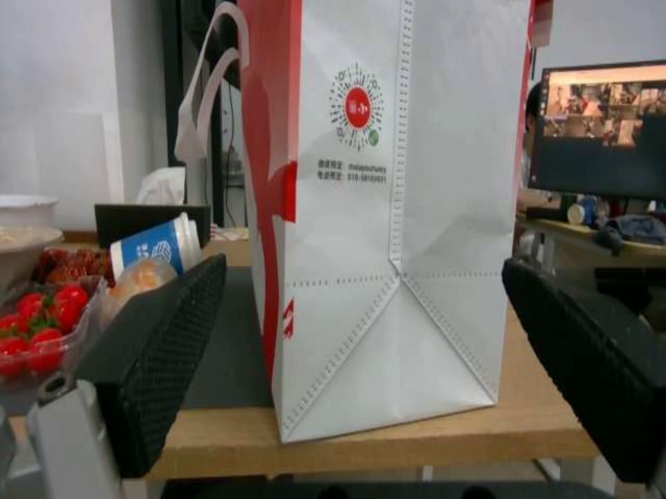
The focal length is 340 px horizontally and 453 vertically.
> When you look at this photo, can you tell me which of the two, the spot at pixel (28, 202) or the spot at pixel (152, 333), is positioned farther away from the camera that took it?
the spot at pixel (28, 202)
> By what amount is the spot at pixel (133, 232) deeper than the spot at pixel (448, 51)?
49.5 centimeters
> Tell me the distance from the viewpoint to the spot at pixel (535, 377).
30.8 centimeters
> What's the camera's distance to the spot at pixel (508, 409)?
27.0 centimeters
